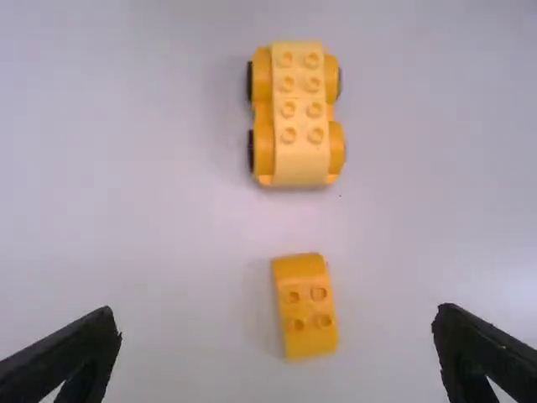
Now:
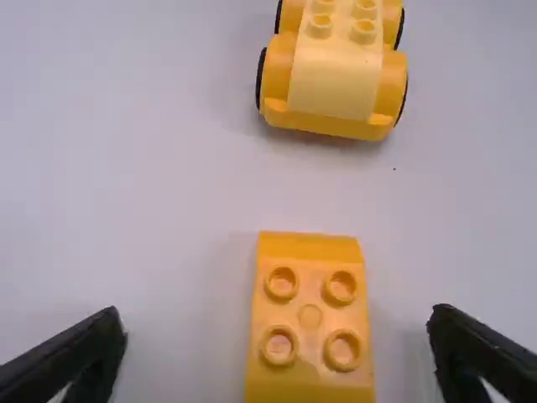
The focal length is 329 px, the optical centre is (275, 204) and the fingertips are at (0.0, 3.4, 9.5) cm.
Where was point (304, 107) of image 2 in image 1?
[285, 181]
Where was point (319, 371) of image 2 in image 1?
[315, 330]
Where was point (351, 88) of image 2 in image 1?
[313, 170]
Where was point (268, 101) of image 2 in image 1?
[261, 177]
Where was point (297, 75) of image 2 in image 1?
[279, 164]
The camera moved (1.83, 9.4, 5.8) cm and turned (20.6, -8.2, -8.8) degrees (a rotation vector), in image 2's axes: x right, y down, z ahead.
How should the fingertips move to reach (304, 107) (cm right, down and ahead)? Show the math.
In image 1: (285, 181)
Lens distortion: small
With the camera's turn undone = (285, 181) rotated by (-20.6, 8.2, 8.8) degrees = (329, 308)
Shift in y = 308 − 107 = 201 px
Pixels from centre = 308 − 204 = 104 px
Depth = (focal length × move down − pixels from centre × move ahead) ÷ shift = (329 × 9.4 − 104 × 5.8) ÷ 201 = (3092.6 − 603.2) ÷ 201 = 2489.4 ÷ 201 = 12.4 cm
Right of the camera = (x − centre x) × depth ÷ focal length = (304 − 275) × 12.4 ÷ 329 = 1.1 cm
Down from the camera = (y − centre y) × depth ÷ focal length = (107 − 204) × 12.4 ÷ 329 = -3.7 cm
From the fingertips = (right, down, depth) − fingertips = (1.1, -3.7, 12.4) − (0.0, 3.4, 9.5) = (1.1, -7.1, 2.9) cm
Between the fingers? no
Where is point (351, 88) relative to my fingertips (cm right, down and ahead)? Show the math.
In image 1: (313, 170)
Lens distortion: small
With the camera's turn undone = (313, 170) rotated by (-20.6, 8.2, 8.8) degrees = (360, 301)
Shift in y = 301 − 88 = 213 px
Pixels from centre = 301 − 204 = 97 px
Depth = (focal length × move down − pixels from centre × move ahead) ÷ shift = (329 × 9.4 − 97 × 5.8) ÷ 213 = (3092.6 − 562.6) ÷ 213 = 2530 ÷ 213 = 11.9 cm
Right of the camera = (x − centre x) × depth ÷ focal length = (351 − 275) × 11.9 ÷ 329 = 2.7 cm
Down from the camera = (y − centre y) × depth ÷ focal length = (88 − 204) × 11.9 ÷ 329 = -4.2 cm
From the fingertips = (right, down, depth) − fingertips = (2.7, -4.2, 11.9) − (0.0, 3.4, 9.5) = (2.7, -7.6, 2.4) cm
Between the fingers? no
